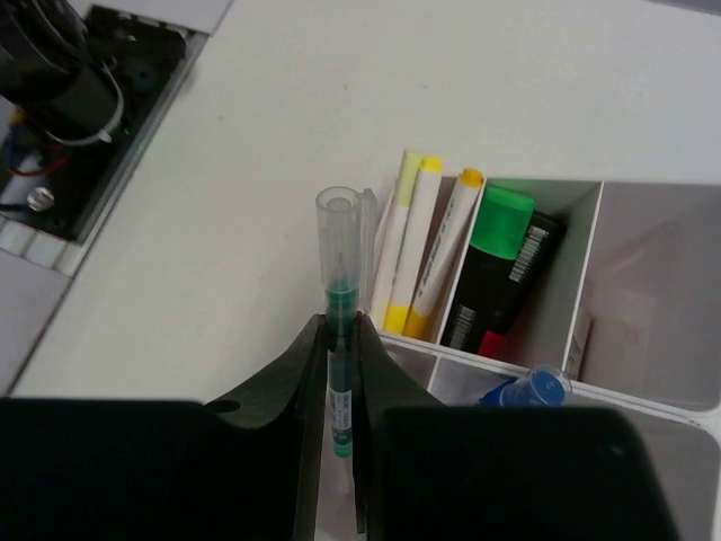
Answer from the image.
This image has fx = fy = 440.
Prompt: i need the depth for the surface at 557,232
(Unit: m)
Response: Approx. 0.233 m.

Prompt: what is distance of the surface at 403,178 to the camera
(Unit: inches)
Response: Approx. 9.6 in.

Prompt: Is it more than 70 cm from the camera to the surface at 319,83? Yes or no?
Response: No.

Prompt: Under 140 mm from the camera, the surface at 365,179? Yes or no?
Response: No.

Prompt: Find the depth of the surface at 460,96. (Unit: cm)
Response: Approx. 35.0 cm.

